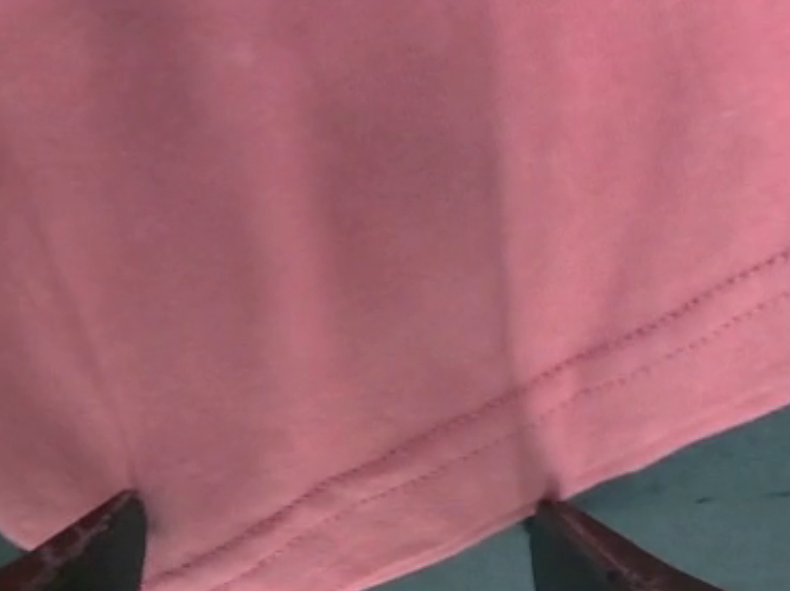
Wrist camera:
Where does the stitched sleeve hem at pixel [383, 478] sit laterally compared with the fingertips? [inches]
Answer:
Looks like 0.3 inches right.
